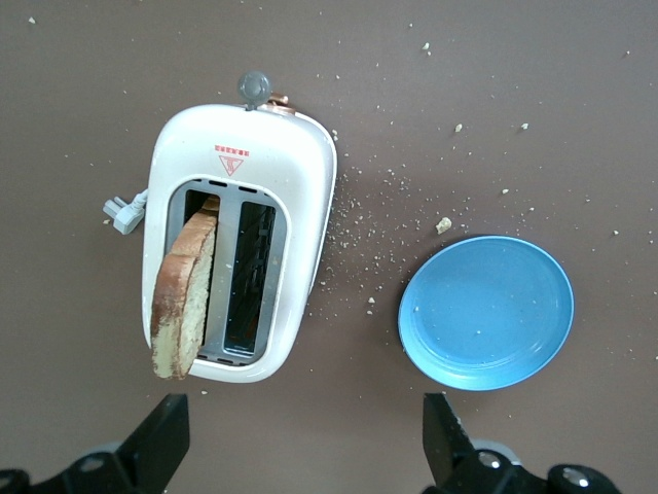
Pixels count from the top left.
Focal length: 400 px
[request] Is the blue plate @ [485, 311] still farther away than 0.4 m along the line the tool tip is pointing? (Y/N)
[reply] N
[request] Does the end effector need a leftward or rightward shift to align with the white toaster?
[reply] Left
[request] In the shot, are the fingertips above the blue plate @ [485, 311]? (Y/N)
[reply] N
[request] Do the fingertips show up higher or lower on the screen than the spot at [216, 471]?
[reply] Higher
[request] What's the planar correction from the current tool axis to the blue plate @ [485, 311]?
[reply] Right by 0.19 m and down by 0.04 m
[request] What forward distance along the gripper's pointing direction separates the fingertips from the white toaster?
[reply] Approximately 0.12 m
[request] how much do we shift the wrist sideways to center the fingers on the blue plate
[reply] Right by 0.19 m
